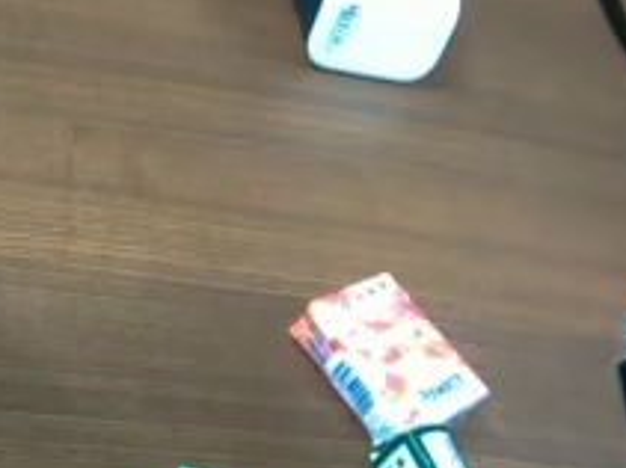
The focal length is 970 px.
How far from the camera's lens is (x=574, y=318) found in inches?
22.04

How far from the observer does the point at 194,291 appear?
0.463 m

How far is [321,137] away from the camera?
582mm

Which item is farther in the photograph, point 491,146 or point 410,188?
point 491,146

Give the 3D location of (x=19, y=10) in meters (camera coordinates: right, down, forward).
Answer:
(-0.175, -0.135, 0.556)

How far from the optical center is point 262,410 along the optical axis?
17.07 inches

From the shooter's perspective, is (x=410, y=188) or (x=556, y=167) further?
(x=556, y=167)

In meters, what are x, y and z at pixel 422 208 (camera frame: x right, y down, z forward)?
(0.058, -0.014, 0.574)

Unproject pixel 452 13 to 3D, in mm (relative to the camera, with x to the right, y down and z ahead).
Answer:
(80, -134, 622)

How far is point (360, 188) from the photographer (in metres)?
0.565

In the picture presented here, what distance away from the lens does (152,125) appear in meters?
0.533

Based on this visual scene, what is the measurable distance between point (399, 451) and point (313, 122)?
0.234 metres

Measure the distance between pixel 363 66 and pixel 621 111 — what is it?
0.199 m

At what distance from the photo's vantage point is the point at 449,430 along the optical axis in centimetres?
46.7

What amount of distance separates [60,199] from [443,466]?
215 mm

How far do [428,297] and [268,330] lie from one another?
0.100m

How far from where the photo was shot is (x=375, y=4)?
1.979 ft

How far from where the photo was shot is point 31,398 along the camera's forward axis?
1.272 ft

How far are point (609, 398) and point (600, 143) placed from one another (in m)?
0.219

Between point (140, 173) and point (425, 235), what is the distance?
0.533 ft
